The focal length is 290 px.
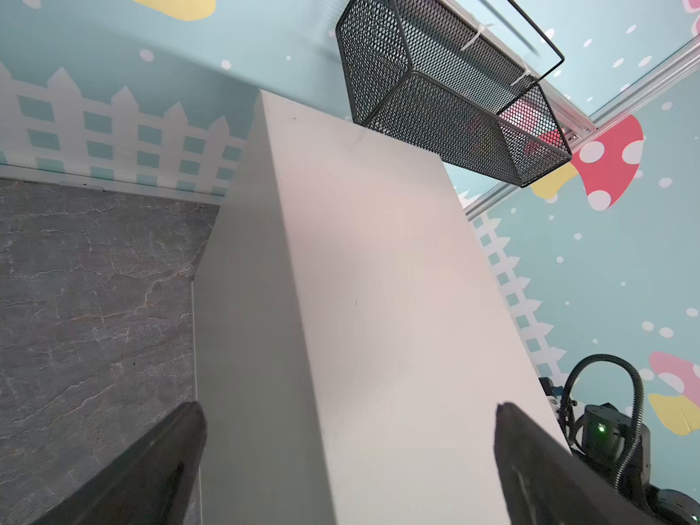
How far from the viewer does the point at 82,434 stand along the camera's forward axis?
33.5cm

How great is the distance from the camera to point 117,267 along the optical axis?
41.8cm

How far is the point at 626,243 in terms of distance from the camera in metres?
0.647

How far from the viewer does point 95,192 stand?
0.442 metres

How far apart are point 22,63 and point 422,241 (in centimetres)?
47.8

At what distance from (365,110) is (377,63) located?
4.2cm

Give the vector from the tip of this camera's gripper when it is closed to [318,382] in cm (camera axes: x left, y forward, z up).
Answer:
(1.3, 4.7, -0.6)

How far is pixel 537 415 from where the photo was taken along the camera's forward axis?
0.755 feet

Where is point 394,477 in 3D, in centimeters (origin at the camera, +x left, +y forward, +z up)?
(-2.1, 14.4, -9.7)

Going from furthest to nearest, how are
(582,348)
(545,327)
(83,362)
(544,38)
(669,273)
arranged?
(545,327) → (582,348) → (669,273) → (544,38) → (83,362)

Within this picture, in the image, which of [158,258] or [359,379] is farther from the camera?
[158,258]

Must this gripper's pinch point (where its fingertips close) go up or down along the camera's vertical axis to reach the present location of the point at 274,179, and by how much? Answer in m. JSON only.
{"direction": "up", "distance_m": 0.097}

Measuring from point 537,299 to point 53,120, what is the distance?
1019 millimetres

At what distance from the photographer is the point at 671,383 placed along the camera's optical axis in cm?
59.3

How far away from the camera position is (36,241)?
0.380 metres

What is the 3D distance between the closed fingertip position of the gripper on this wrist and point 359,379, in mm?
61

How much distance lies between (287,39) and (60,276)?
0.415 meters

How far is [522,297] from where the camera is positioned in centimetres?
81.8

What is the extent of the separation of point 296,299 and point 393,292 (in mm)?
71

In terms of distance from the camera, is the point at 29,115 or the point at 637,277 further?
the point at 637,277

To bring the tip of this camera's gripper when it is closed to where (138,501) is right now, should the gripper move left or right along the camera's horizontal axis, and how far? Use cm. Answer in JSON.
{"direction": "left", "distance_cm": 5.0}

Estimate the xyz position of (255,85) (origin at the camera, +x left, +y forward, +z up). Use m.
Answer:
(0.136, 0.415, 0.239)

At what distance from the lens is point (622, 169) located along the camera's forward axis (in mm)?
653

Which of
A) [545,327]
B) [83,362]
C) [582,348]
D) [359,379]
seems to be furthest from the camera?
[545,327]

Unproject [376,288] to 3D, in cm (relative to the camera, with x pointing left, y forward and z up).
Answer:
(-1.7, 19.0, -1.5)

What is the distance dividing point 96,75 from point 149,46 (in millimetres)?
79

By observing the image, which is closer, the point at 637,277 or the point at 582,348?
the point at 637,277
